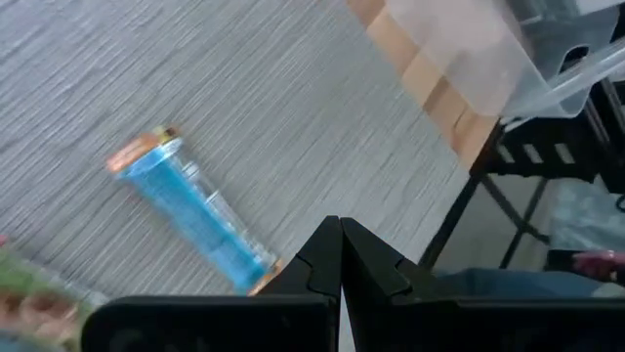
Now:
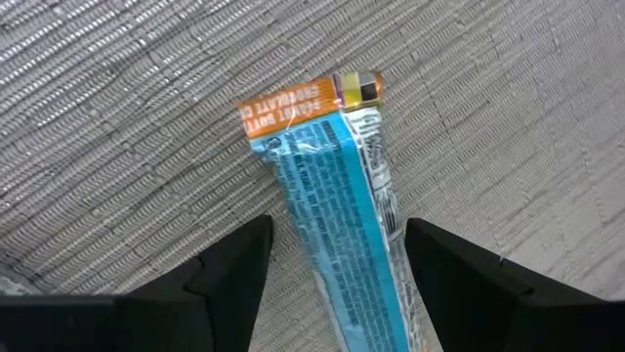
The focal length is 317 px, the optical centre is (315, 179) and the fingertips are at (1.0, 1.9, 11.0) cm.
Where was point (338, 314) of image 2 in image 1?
[205, 247]
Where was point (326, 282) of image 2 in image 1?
[187, 231]
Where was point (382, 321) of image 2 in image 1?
[228, 242]
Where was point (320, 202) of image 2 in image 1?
[162, 190]
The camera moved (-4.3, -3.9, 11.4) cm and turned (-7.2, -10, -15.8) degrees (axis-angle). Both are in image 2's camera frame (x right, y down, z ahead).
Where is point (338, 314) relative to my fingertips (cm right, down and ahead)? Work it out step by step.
Match in image 1: (205, 247)
Lens distortion: small
Without the rotation = (205, 247) rotated by (7.2, 10, 15.8) degrees = (256, 181)
Disparity in y = 181 − 314 = -133 px
Pixels from centre = 181 − 179 = 2 px
Depth = (focal length × move down − pixels from centre × move ahead) / disparity = (317 × (-3.9) − 2 × 11.4) / (-133) = (-1236.3 − 22.8) / (-133) = -1259.1 / (-133) = 9.5 cm
Right of the camera = (x − centre x) × depth / focal length = (338 − 315) × 9.5 / 317 = 0.7 cm
Down from the camera = (y − centre y) × depth / focal length = (314 − 179) × 9.5 / 317 = 4.0 cm
From the fingertips = (right, down, depth) − fingertips = (0.7, 4.0, 9.5) − (1.0, 1.9, 11.0) = (-0.3, 2.1, -1.5) cm
Is that point where the fingertips would close? maybe
